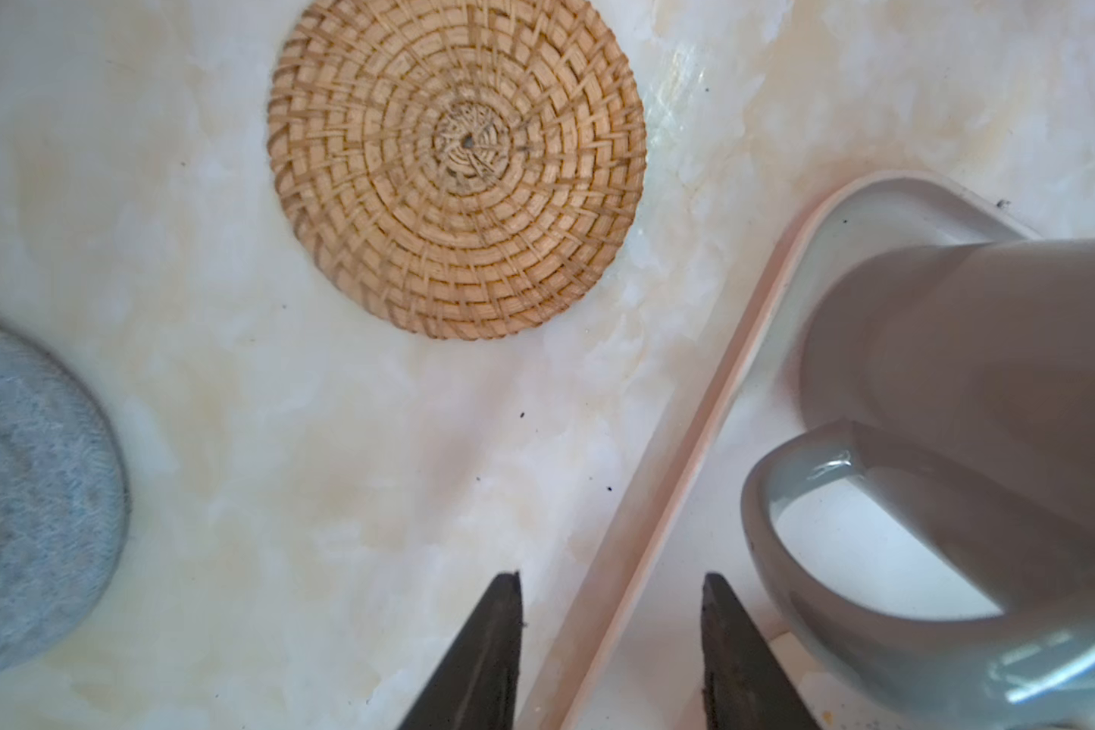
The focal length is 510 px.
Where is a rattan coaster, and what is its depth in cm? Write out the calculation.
Pixel: (456, 124)
Edge pixels: (304, 245), (610, 31)
Apparent span = √((610 - 304)² + (245 - 31)²) = 373 px
Real span ≈ 10.6 cm
Distance = focal length × real span / apparent span = 510 × 10.6 / 373 = 14.5 cm
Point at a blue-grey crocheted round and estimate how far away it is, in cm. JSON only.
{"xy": [11, 507], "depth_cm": 14.6}
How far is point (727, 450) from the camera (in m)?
0.17
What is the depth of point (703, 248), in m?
0.16
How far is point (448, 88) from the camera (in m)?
0.15
